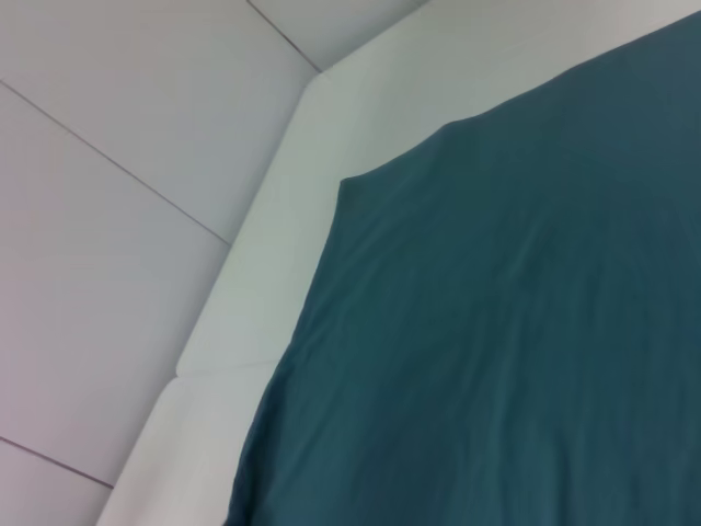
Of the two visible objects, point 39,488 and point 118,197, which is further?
point 118,197

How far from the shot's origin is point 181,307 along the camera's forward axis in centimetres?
97.4

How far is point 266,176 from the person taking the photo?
1.089 metres

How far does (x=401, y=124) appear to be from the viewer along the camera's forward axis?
840mm

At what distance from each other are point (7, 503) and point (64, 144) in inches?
18.11

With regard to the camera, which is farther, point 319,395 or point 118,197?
point 118,197

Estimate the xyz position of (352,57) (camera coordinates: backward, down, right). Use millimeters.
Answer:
(-1117, -350, -8)

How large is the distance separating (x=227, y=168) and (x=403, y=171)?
1.320ft

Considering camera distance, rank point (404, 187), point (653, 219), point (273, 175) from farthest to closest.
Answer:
point (273, 175)
point (404, 187)
point (653, 219)

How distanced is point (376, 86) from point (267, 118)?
0.239m

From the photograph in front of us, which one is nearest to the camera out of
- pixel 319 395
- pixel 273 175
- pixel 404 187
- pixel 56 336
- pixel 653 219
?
pixel 653 219

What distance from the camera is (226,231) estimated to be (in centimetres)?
104.2

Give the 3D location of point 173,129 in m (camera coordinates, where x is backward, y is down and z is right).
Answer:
(-1.009, -0.206, -0.278)

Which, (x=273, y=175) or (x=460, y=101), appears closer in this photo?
(x=460, y=101)

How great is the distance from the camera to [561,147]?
0.580 metres

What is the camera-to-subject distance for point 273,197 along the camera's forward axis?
40.00 inches

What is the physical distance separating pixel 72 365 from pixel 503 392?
616mm

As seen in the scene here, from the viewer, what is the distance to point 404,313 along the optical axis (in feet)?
1.983

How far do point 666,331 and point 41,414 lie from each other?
73.2 cm

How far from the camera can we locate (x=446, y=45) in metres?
0.874

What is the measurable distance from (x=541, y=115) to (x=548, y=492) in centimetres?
36.4

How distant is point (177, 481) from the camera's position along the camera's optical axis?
73.3 cm

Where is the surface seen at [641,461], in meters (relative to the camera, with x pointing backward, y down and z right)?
(-0.370, 0.108, 0.157)
